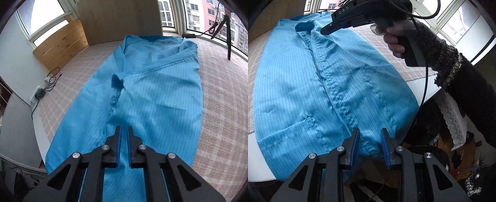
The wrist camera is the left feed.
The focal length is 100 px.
Query: How far from the camera would you say the point at 92,36 is? Reply in plain English.
Result: The distance from the camera to the point at 92,36 comes out to 51.8 cm.
Query: From this vantage point, how far off is the point at 169,71? Reply in plain English.
Result: The depth of the point at 169,71 is 17.6 cm.
Query: What's the z-distance of the shirt @ 155,93 from the camera? Reply in plain English.
Result: Relative to the camera, the shirt @ 155,93 sits at a depth of 15.9 cm.
